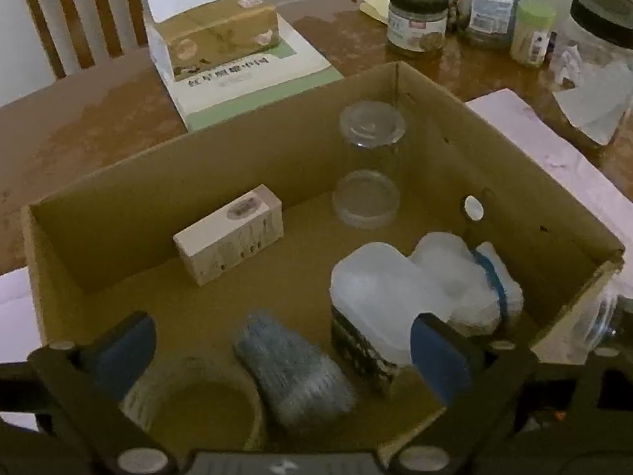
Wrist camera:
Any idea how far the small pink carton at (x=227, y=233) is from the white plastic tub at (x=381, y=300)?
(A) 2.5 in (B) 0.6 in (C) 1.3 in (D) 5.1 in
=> D
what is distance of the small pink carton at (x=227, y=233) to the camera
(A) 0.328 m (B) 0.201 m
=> A
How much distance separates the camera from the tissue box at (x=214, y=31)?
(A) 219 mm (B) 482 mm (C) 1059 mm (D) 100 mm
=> B
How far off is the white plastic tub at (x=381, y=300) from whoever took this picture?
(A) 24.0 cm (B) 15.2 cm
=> A
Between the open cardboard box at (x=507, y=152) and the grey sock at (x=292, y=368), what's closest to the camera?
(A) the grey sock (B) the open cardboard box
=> A
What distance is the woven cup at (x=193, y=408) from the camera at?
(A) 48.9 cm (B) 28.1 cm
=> B
